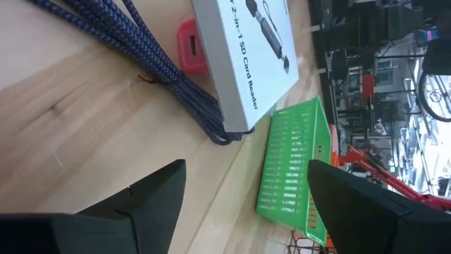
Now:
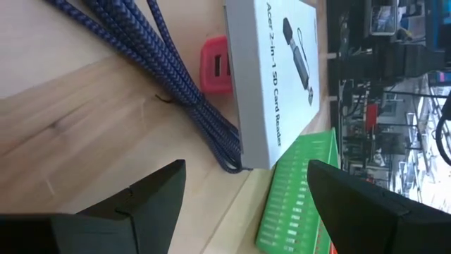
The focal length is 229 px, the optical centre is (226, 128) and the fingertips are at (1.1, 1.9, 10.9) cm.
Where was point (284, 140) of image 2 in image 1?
[261, 103]
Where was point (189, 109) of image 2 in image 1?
[172, 87]
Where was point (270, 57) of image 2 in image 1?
[235, 29]
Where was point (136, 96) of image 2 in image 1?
[121, 78]
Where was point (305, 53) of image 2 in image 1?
[274, 23]
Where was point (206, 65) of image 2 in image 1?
[183, 46]
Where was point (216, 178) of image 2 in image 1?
[209, 151]
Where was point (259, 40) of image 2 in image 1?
[222, 15]
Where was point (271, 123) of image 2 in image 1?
[244, 88]
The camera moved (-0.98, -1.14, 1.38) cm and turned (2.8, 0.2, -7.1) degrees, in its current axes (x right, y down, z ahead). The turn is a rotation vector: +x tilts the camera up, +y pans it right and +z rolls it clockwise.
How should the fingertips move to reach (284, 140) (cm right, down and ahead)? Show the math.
Same point in image 1: (261, 103)
Lens distortion: small
With the camera's turn undone = (261, 103) rotated by (-2.8, -0.2, 7.1) degrees = (262, 119)
Shift in x = 262 - 284 = -22 px
Pixels from centre = 262 - 226 = 36 px
Depth = (focal length * move right - pixels from centre * move ahead) / shift = (229 * (-0.98) - 36 * 1.38) / (-22) = (-224.42 - 49.68) / (-22) = -274.1 / (-22) = 12.5 cm
Right of the camera = (x - centre x) * depth / focal length = (284 - 226) * 12.5 / 229 = 3.2 cm
Down from the camera = (y - centre y) * depth / focal length = (140 - 128) * 12.5 / 229 = 0.7 cm
Offset = (right, down, depth) - fingertips = (3.2, 0.7, 12.5) - (1.1, 1.9, 10.9) = (2.1, -1.2, 1.6) cm
Would the fingertips close on that exact spot? no
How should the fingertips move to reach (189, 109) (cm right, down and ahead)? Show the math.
Same point in image 1: (172, 87)
Lens distortion: small
With the camera's turn undone = (172, 87) rotated by (-2.8, -0.2, 7.1) degrees = (176, 92)
Shift in y = 92 - 109 = -17 px
Pixels from centre = 92 - 128 = -36 px
Depth = (focal length * move down - pixels from centre * move ahead) / shift = (229 * (-1.14) - (-36) * 1.38) / (-17) = (-261.06 - (-49.68)) / (-17) = -211.38 / (-17) = 12.4 cm
Right of the camera = (x - centre x) * depth / focal length = (189 - 226) * 12.4 / 229 = -2.0 cm
Down from the camera = (y - centre y) * depth / focal length = (109 - 128) * 12.4 / 229 = -1.0 cm
Offset = (right, down, depth) - fingertips = (-2.0, -1.0, 12.4) - (1.1, 1.9, 10.9) = (-3.1, -2.9, 1.5) cm
Would the fingertips close on that exact spot? no
